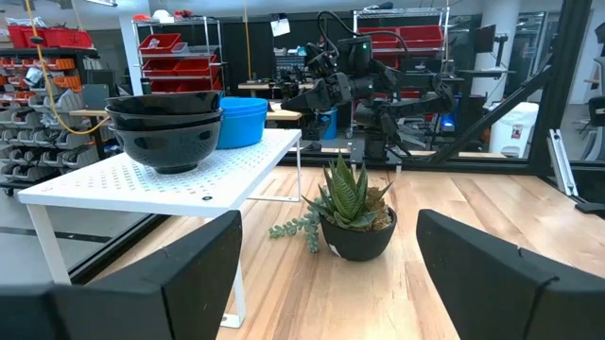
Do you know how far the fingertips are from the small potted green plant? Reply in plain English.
I'd put it at 26.9 centimetres.
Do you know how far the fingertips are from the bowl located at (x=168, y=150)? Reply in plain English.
I'd put it at 24.8 centimetres.
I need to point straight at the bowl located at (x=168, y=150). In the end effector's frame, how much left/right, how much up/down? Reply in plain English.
You'd move 14.7 centimetres to the left and 2.7 centimetres down.
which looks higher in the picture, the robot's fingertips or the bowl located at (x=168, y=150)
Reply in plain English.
The bowl located at (x=168, y=150) is higher in the picture.
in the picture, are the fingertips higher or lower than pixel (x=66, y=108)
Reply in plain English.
In the picture, the fingertips appear lower than pixel (x=66, y=108).
